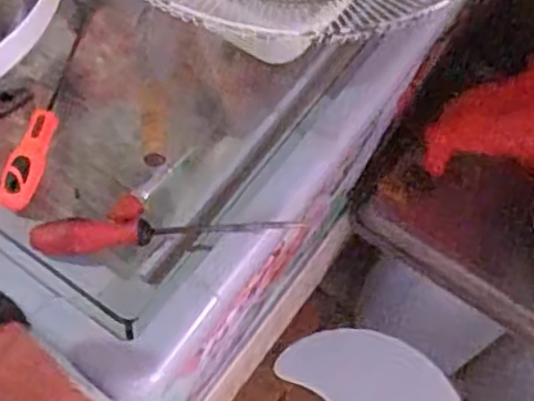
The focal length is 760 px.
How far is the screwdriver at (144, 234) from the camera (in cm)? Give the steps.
Edge pixels: (29, 232), (300, 227)
True size parallel to the image plane ≈ 24.7 cm
Size in the image = √((300 - 29)² + (232 - 227)²) = 271 px
Distance from the camera = focal length · true size / size in the image = 760 · 24.7 / 271 = 69.3 cm
